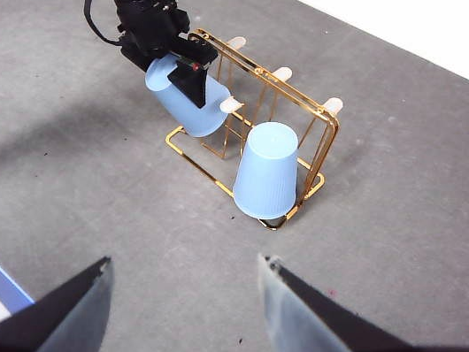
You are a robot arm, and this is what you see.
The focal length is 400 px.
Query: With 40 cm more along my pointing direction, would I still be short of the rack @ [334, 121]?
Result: Nope
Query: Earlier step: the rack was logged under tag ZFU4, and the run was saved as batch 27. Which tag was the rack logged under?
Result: The rack was logged under tag ZFU4.
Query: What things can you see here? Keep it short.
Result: Light blue cups, a gold wire rack, a black gripper, a grey surface
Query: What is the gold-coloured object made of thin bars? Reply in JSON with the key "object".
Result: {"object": "wire rack"}
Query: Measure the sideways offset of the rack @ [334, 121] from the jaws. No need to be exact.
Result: 15 cm to the right
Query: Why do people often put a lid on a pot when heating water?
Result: A lid keeps the heat in, so the water boils sooner.
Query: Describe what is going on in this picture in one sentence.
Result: A black robot gripper is holding a light blue cup beside a gold wire rack on a grey surface, with another light blue cup standing at the rack.
